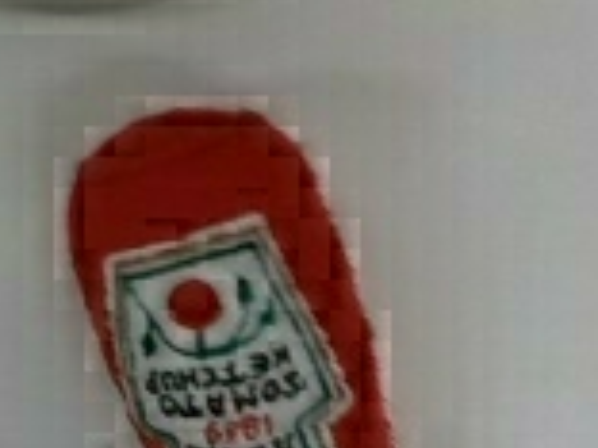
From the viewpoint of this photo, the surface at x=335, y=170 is 34.3 cm away.
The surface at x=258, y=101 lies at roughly 34.1 cm from the camera.
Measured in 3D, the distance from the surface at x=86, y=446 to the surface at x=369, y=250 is 9.8 cm.
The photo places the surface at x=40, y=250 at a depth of 33.8 cm.
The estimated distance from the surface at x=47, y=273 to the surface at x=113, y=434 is 5.0 cm.
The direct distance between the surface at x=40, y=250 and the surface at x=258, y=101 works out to 7.6 cm.
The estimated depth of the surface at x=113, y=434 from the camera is 33.1 cm.
